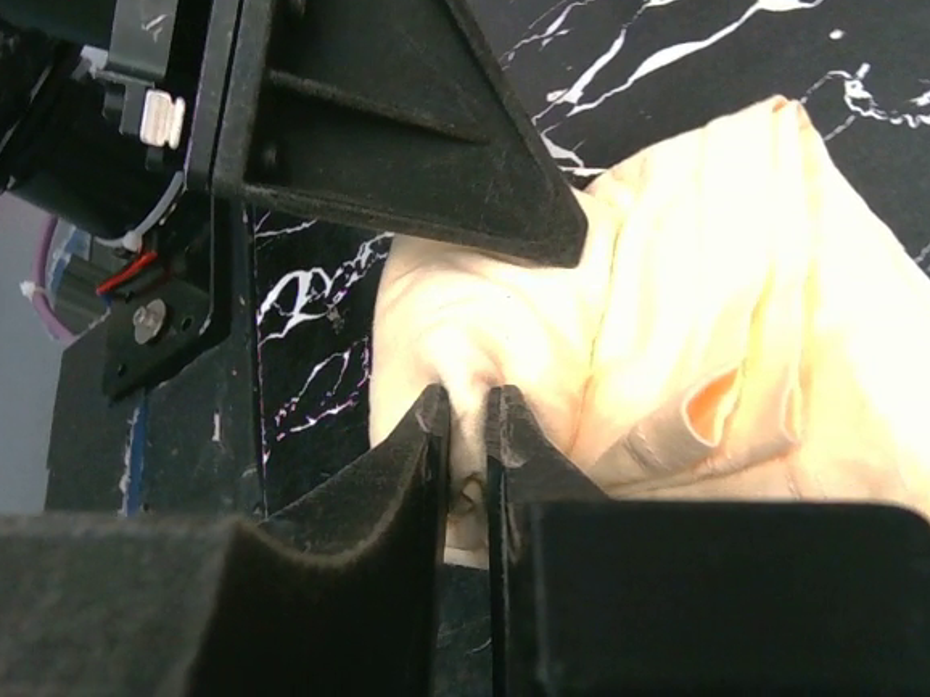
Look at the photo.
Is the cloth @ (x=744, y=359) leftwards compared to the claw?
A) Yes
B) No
B
